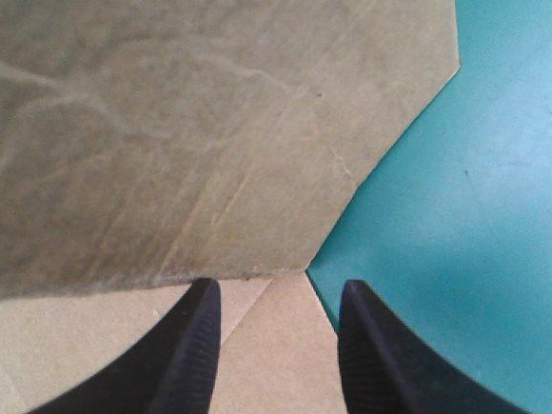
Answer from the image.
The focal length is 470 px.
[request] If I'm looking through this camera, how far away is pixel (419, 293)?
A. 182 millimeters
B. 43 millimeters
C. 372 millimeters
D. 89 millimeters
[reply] A. 182 millimeters
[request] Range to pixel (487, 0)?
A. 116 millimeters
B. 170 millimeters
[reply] B. 170 millimeters
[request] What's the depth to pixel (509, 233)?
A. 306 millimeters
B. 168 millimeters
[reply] B. 168 millimeters
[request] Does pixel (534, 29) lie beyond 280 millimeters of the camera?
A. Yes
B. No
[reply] B. No
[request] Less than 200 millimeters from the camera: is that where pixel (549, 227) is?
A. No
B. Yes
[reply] B. Yes
